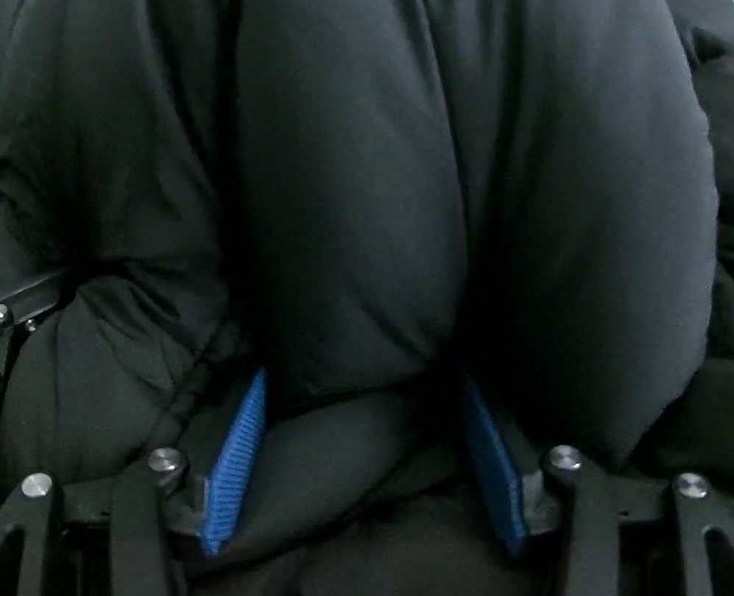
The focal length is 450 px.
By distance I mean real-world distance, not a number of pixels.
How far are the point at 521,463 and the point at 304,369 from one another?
0.049 m

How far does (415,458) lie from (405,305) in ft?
0.121

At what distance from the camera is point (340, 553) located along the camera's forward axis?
0.083 metres

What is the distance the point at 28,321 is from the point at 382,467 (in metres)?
0.104

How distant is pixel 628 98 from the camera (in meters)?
0.070

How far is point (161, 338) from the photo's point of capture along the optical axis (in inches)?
3.82

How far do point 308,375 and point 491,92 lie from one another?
6.9 centimetres

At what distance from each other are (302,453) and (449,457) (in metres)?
0.034

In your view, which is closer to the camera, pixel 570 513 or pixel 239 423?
pixel 570 513

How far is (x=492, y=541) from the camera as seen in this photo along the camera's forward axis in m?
0.078

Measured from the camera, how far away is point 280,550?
0.266ft

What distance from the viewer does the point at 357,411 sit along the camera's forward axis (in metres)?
0.099

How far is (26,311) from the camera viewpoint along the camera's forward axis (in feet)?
0.341

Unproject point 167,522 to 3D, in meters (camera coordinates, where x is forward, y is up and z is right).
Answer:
(0.065, -0.039, -0.034)

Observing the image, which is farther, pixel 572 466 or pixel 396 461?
pixel 396 461

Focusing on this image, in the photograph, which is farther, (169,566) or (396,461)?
(396,461)

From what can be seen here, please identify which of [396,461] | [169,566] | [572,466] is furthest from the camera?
[396,461]

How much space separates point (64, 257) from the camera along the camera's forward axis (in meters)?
0.114

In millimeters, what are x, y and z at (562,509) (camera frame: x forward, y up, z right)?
(69, -39, 35)

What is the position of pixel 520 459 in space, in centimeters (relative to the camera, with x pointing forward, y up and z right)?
(7.8, -3.1, 2.9)

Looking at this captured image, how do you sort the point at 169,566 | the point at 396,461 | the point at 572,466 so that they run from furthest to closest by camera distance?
1. the point at 396,461
2. the point at 572,466
3. the point at 169,566

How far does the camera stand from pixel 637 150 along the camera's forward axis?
0.233ft
